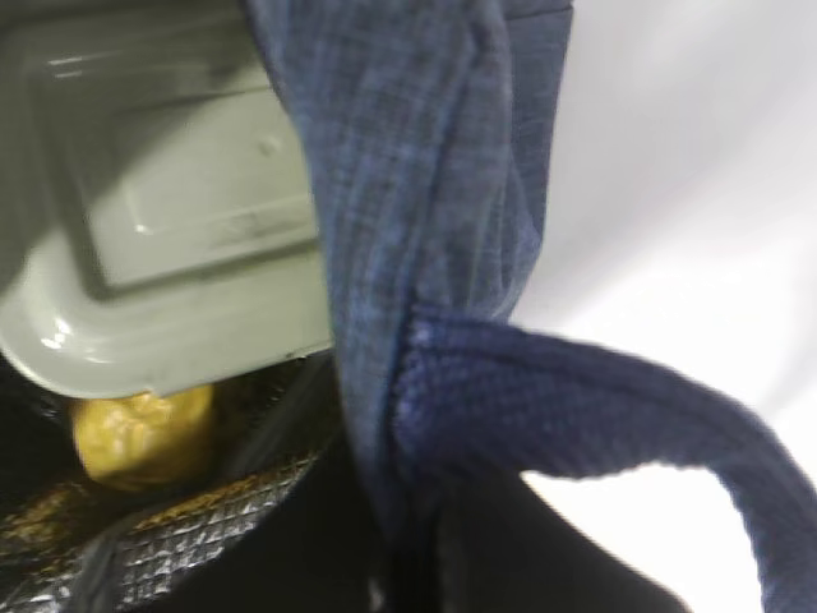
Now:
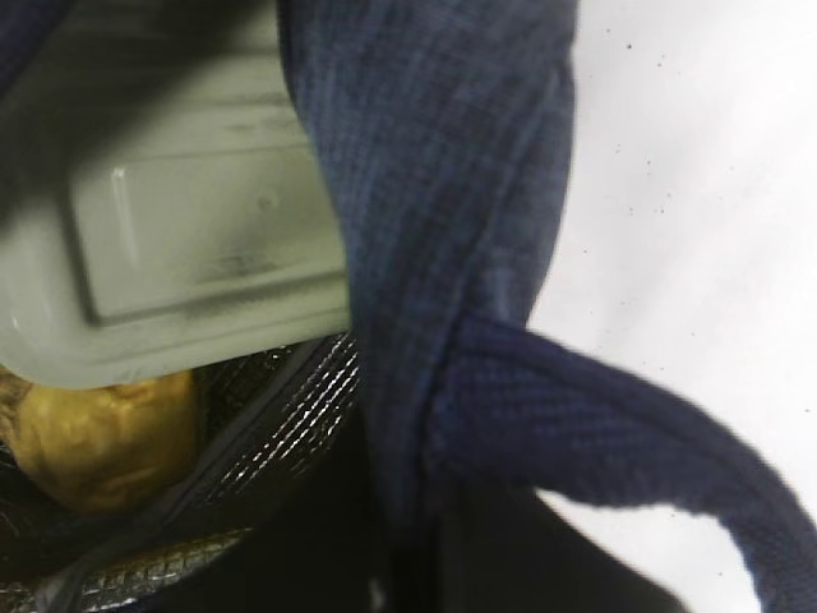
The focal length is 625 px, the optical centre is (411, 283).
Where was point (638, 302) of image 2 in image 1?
out of view
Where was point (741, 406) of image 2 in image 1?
out of view
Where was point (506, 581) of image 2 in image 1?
on the gripper
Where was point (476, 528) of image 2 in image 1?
on the gripper
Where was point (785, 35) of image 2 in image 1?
out of view
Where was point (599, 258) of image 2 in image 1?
out of view
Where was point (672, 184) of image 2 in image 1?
out of view
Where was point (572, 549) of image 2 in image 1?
on the gripper
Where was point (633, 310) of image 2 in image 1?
out of view
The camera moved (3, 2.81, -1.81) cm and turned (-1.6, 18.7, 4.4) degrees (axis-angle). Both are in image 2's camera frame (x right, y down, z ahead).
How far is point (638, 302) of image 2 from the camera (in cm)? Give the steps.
Match in image 1: out of view, so can't triangulate
Estimated depth ~ 27.4 cm
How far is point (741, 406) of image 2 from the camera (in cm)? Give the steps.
Match in image 1: out of view, so can't triangulate
Estimated depth ~ 28.5 cm
